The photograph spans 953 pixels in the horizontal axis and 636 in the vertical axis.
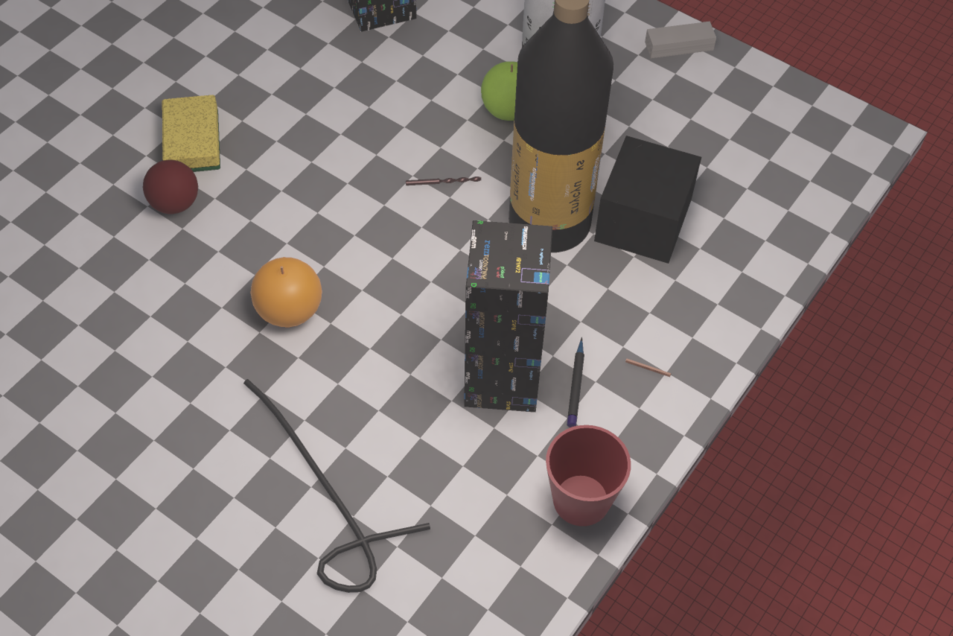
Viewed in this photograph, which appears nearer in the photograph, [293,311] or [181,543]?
[181,543]

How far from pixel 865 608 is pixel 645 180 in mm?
981

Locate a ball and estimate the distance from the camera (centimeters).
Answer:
[170,186], 133.3 centimeters

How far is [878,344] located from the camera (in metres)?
2.248

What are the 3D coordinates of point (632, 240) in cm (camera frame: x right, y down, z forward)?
(16.1, -8.0, 133.9)

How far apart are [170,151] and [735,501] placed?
111.7 centimetres

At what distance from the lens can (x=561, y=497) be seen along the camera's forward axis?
113.7 cm

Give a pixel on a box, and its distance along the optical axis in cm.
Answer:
(646, 199), 130.3 cm

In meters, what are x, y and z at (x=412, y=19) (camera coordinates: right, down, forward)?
(-0.077, -0.354, 1.541)

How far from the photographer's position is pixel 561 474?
3.906ft

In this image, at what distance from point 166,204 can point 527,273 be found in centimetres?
44.9

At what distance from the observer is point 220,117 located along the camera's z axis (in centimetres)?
145.3

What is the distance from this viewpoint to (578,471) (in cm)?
120.3

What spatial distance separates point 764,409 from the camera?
7.131ft

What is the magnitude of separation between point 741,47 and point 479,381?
1.909 feet

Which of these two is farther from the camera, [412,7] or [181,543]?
[412,7]

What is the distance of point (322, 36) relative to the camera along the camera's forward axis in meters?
1.525

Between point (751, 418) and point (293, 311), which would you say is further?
point (751, 418)

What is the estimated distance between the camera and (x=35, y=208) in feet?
4.519
